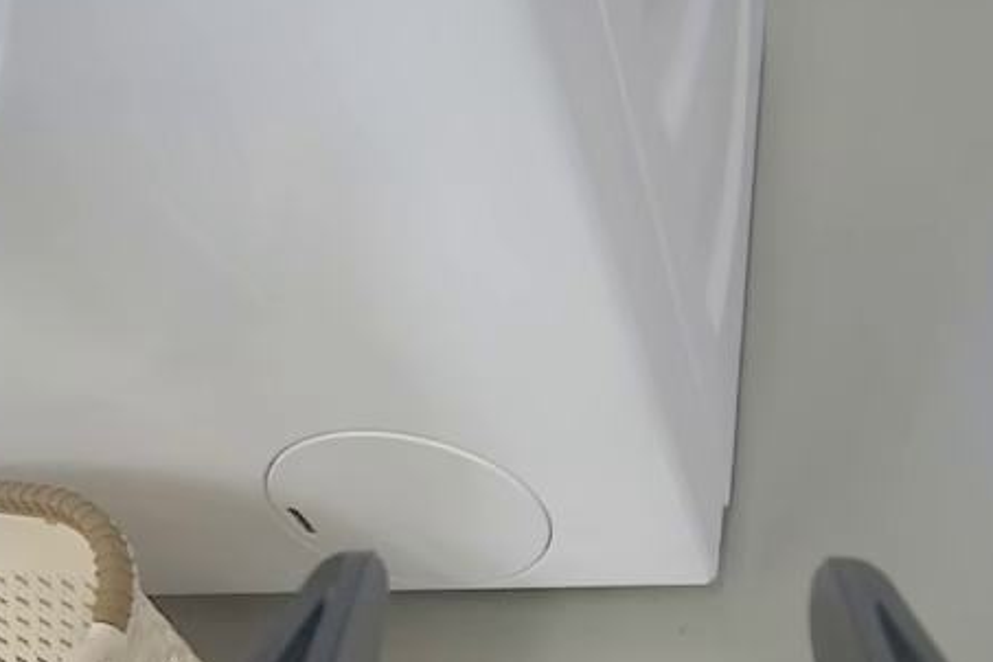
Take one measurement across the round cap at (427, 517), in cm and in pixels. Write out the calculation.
Real size ≈ 10.7 cm
Edge pixels: (282, 451), (533, 566)
Size in pixels = √((533 - 282)² + (566 - 451)²) = 276 px
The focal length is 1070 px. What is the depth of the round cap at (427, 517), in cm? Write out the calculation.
Distance from the camera = focal length · real size / size in pixels = 1070 · 10.7 / 276 = 41.5 cm
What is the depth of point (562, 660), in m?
0.434
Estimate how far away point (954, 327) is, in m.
0.482
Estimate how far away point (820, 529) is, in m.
0.437
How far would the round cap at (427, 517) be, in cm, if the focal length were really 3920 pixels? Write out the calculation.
Distance from the camera = focal length · real size / size in pixels = 3920 · 10.7 / 276 = 152.0 cm
